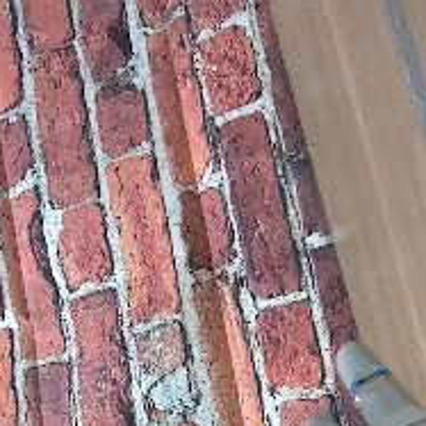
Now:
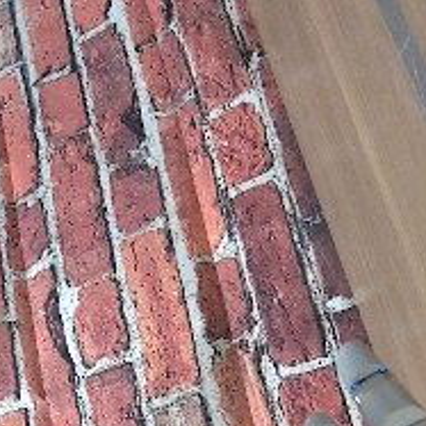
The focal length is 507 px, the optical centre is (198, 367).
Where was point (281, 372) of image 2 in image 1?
[258, 304]
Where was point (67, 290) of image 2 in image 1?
[51, 212]
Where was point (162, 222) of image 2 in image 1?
[148, 147]
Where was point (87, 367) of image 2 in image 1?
[71, 291]
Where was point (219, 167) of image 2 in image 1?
[207, 93]
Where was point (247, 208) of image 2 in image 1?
[233, 138]
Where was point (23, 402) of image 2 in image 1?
[8, 322]
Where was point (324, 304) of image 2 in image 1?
[303, 240]
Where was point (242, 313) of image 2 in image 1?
[224, 244]
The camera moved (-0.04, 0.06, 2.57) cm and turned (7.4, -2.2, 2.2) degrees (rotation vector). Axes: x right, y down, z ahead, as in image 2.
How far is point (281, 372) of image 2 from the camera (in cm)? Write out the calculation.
Match in image 1: (258, 304)
Lens distortion: small, but non-square pixels can throw off triangulation
Depth by eye ≈ 51.1 cm
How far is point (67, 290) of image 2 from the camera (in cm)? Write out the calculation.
Match in image 1: (51, 212)
Lens distortion: small, but non-square pixels can throw off triangulation
Depth by eye ≈ 57.7 cm
